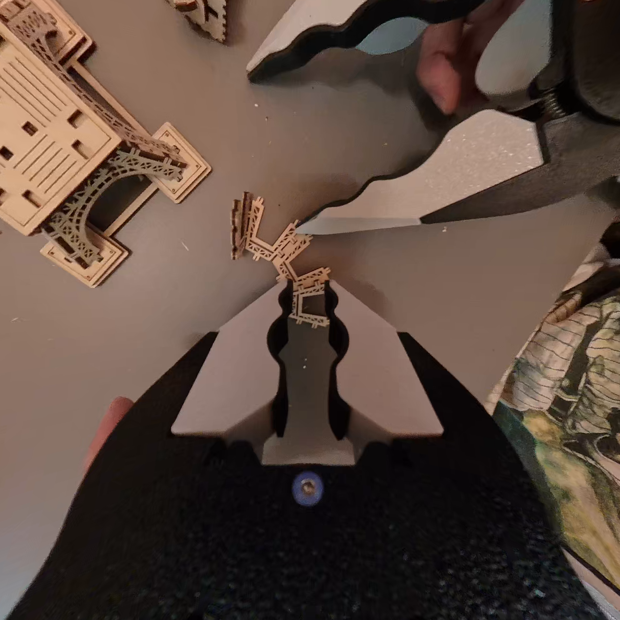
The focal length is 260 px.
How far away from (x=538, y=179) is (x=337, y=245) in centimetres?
9.4

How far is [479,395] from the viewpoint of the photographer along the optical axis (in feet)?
0.782

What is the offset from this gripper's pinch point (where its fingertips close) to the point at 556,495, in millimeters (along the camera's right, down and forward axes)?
(228, 185, 87)

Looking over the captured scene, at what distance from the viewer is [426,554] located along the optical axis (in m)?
0.042

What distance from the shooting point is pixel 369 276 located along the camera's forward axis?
0.172 meters

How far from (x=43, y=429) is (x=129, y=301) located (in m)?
0.088

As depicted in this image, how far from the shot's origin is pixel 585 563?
21.5cm

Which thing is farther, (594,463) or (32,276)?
(594,463)

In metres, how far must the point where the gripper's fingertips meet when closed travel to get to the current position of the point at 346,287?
0.030

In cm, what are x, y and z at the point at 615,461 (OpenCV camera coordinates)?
(24.7, 12.2, 21.0)

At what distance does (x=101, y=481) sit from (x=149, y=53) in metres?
0.158

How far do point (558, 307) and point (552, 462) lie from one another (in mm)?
149

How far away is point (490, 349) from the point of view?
225mm

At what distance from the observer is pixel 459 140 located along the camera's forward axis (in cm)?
9.1

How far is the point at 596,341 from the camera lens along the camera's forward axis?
23.1cm

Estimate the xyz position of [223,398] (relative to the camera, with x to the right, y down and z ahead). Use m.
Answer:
(-0.024, 0.024, 0.072)

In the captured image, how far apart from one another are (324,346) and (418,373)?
10.1 cm

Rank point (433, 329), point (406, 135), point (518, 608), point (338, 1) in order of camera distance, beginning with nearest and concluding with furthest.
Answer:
point (518, 608) < point (338, 1) < point (406, 135) < point (433, 329)

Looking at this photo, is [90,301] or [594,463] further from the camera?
[594,463]

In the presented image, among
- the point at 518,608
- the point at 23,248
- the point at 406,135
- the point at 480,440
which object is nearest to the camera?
the point at 518,608

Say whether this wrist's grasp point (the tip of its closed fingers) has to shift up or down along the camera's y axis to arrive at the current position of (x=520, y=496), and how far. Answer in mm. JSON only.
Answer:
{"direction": "down", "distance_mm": 52}

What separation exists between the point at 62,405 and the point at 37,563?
11.7cm

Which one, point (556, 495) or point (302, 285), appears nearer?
point (302, 285)

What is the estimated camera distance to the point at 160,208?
12.9 cm

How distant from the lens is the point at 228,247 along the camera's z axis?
5.62 inches

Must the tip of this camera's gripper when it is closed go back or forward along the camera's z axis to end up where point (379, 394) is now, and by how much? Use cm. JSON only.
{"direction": "back", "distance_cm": 7.9}

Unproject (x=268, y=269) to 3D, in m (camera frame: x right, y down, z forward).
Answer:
(-0.025, -0.024, 0.152)
